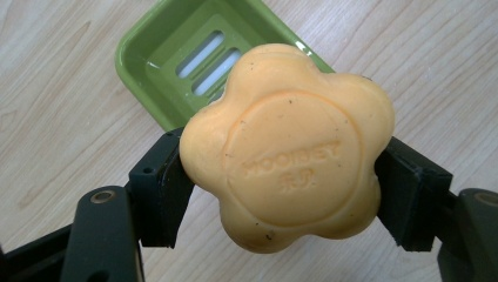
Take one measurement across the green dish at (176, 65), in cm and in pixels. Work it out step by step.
Actual span: about 9.8 cm
Edges: (124, 80), (283, 23)
Span in pixels = sqrt((283 - 124)^2 + (80 - 23)^2) = 169 px
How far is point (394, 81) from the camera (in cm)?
16.8
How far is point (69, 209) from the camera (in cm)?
19.1
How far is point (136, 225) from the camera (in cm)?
6.3
